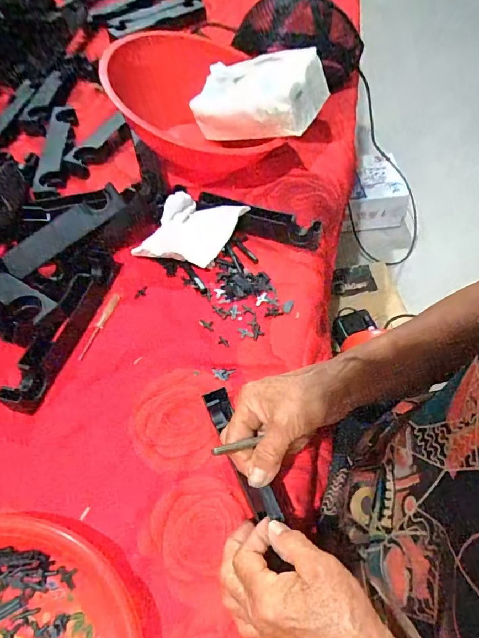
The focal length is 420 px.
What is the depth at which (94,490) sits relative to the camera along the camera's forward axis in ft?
1.204

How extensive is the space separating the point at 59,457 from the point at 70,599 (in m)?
0.125

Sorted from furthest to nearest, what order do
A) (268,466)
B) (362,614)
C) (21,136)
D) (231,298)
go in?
(21,136) → (231,298) → (268,466) → (362,614)

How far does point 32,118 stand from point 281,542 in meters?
0.714

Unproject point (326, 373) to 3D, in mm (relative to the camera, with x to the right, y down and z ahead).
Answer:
(67, 43, 313)

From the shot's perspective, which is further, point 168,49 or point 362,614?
point 168,49

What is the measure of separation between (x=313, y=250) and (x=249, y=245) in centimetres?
8.2

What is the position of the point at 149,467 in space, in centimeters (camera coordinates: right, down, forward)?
(-8.2, 13.7, 37.5)

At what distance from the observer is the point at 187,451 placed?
385 mm

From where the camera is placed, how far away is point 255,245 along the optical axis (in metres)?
0.548

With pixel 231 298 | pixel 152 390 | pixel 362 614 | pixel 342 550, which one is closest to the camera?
pixel 362 614

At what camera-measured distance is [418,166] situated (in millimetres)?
1284

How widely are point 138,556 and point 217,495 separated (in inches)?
3.13

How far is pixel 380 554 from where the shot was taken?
0.283m

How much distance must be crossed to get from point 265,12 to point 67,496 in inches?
26.92

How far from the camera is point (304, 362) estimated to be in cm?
44.1

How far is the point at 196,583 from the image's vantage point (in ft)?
1.034

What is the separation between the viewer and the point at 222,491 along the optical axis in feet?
1.173

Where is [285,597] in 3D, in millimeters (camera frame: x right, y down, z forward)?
(27, 172, 234)

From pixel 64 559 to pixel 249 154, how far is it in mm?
501

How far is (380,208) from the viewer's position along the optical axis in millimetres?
1274

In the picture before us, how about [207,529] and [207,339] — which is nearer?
[207,529]
